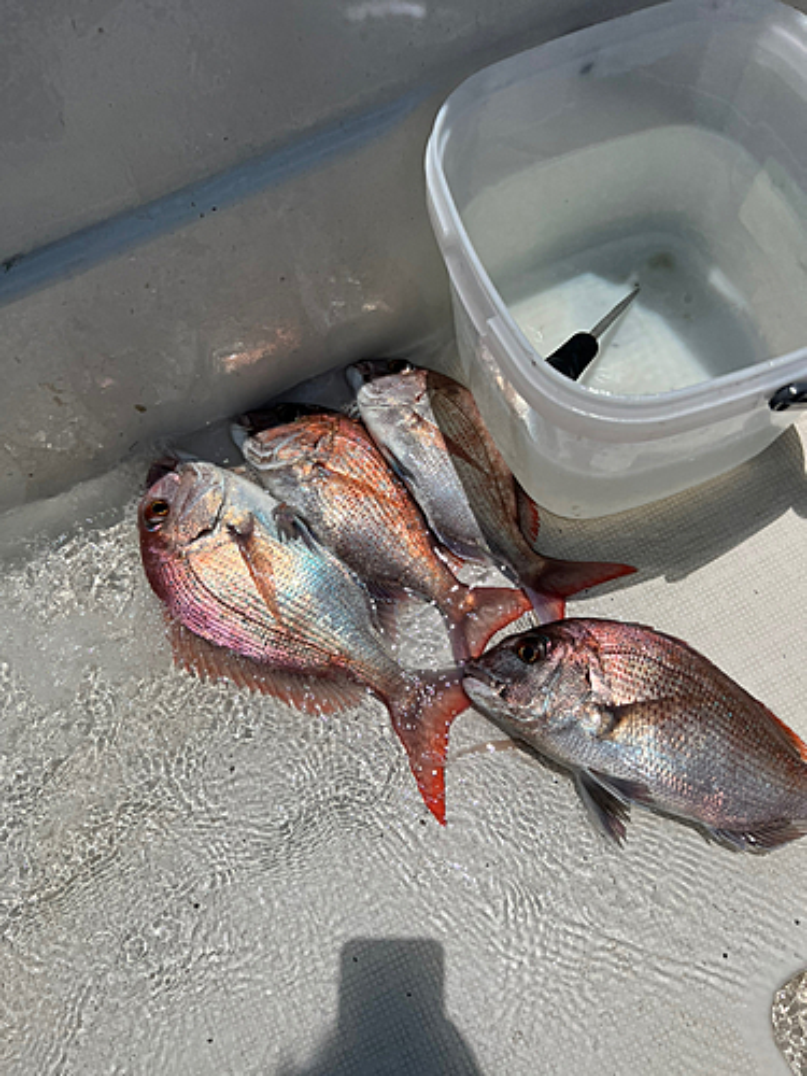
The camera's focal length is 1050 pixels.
the depth at the silver fish near (x=465, y=480)?
A: 58.0 inches
B: 35.8 inches
B

